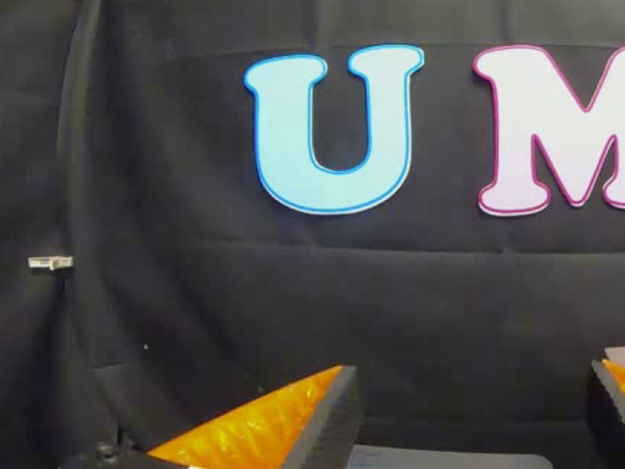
point (269,379) observed depth = 88.2 centimeters
point (573,436) depth estimate = 68.9 centimeters
depth reading for point (460,226) = 72.4 centimeters
Euclidean distance point (269,379) to point (219,345) = 12.3 centimeters
point (265,448) z-depth = 11.1 centimeters
depth reading for point (450,347) = 74.8 centimeters
